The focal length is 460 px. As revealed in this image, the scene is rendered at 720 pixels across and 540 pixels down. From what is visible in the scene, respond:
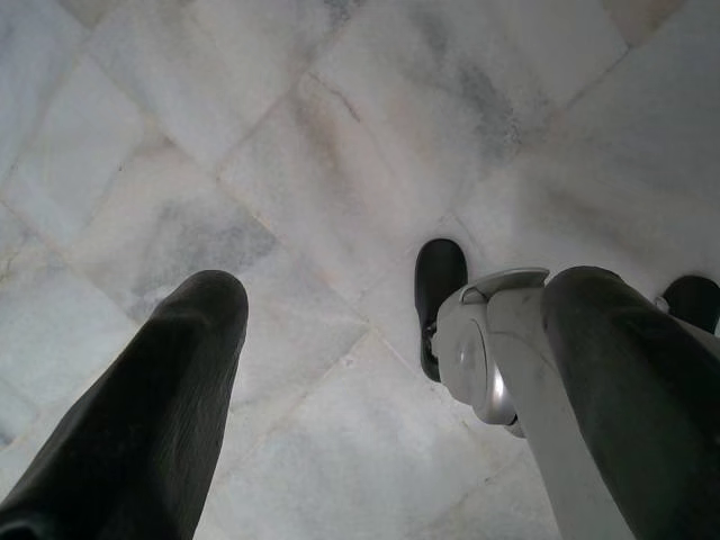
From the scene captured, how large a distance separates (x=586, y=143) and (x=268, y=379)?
1.664 ft

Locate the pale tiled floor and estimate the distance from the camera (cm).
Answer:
(281, 124), 58.4 cm

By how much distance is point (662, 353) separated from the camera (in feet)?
0.221

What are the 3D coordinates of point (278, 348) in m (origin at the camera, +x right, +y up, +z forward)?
(-0.115, -0.107, 0.620)

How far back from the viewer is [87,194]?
61.9 centimetres

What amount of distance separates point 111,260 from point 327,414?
0.363m

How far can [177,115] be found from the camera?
59.4cm

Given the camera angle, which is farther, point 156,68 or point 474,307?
point 156,68

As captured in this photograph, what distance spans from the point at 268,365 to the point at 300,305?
9.6cm

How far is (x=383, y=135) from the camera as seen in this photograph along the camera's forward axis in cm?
57.4

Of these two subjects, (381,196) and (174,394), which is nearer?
(174,394)

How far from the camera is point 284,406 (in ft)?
2.064

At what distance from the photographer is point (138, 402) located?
60mm

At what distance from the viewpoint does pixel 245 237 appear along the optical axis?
0.605m

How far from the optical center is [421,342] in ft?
1.969

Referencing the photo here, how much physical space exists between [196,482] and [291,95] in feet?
1.872

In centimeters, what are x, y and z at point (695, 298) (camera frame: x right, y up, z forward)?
(39.4, -3.5, 54.1)

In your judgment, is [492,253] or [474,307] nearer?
[474,307]
